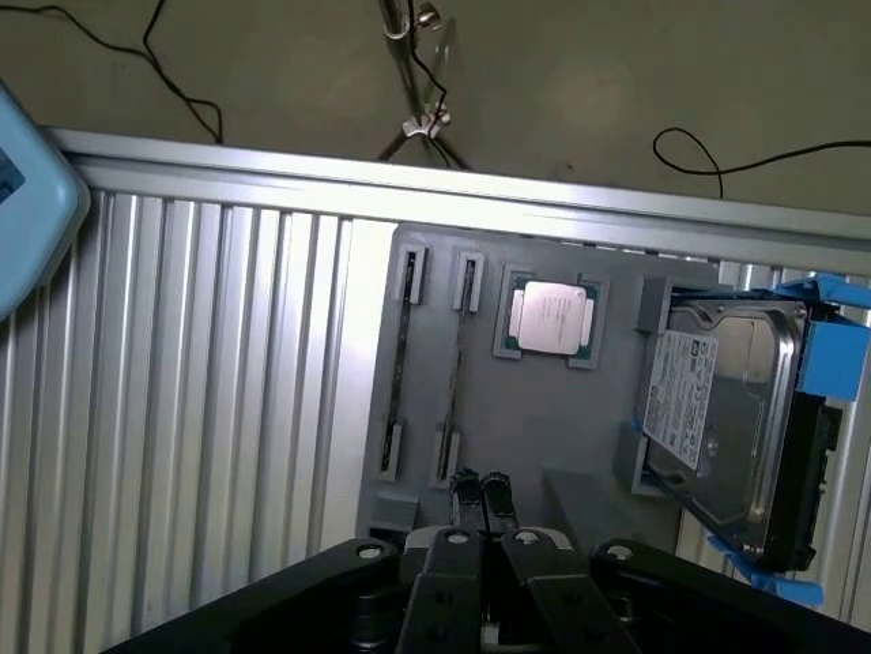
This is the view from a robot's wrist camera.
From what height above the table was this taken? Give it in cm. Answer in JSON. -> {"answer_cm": 34.8}
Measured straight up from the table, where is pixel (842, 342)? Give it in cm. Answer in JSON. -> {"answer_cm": 16.0}
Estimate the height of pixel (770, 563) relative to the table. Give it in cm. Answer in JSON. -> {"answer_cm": 15.6}
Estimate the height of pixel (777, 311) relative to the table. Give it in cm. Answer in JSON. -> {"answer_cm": 14.1}
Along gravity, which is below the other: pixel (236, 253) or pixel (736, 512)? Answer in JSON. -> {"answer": "pixel (236, 253)"}
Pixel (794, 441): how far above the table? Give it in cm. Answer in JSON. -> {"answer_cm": 15.5}
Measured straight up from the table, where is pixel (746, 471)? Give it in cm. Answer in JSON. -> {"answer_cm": 14.4}
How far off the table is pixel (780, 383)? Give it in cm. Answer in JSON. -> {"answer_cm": 15.1}
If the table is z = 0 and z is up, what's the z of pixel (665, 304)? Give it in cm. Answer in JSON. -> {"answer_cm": 4.4}
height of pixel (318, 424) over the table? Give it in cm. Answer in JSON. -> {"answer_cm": 0.0}
